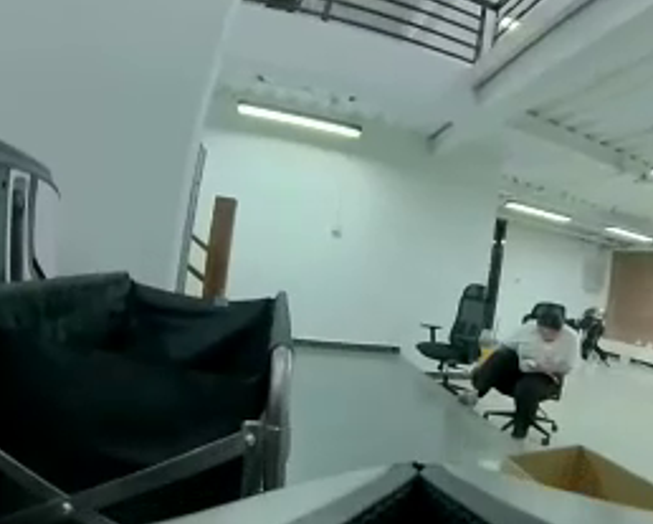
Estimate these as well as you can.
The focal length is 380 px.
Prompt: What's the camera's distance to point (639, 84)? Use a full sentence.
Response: Point (639, 84) is at a depth of 2.1 m.

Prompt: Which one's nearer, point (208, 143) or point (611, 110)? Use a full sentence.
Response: From the camera's viewpoint, the closer of point (208, 143) and point (611, 110) is point (611, 110).

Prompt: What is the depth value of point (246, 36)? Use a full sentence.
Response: The distance between the lens and point (246, 36) is 2.8 m.

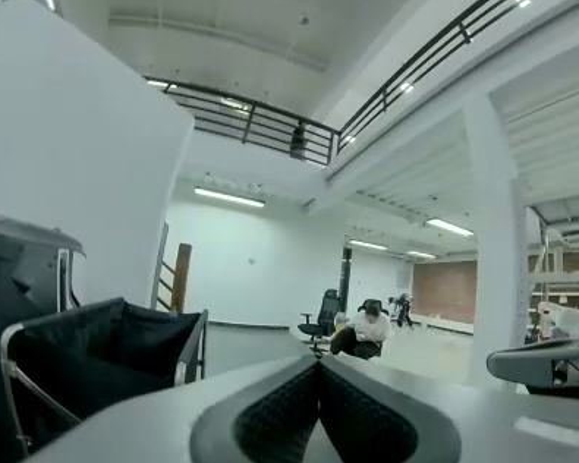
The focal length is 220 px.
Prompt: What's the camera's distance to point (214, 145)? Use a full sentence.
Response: Point (214, 145) is at a depth of 3.0 m.

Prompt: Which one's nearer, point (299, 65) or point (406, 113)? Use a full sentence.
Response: From the camera's viewpoint, the closer of point (299, 65) and point (406, 113) is point (406, 113).

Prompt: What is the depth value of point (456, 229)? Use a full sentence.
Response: The distance between the lens and point (456, 229) is 3.1 m.

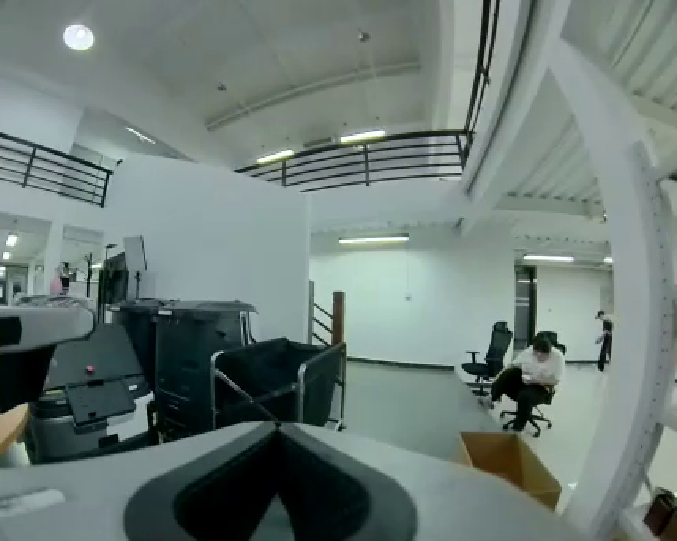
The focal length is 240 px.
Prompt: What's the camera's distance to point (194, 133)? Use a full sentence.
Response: Point (194, 133) is at a depth of 5.0 m.

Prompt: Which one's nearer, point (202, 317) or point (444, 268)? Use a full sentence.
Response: From the camera's viewpoint, the closer of point (202, 317) and point (444, 268) is point (202, 317).

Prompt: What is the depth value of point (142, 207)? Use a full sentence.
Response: The distance between the lens and point (142, 207) is 2.4 m.

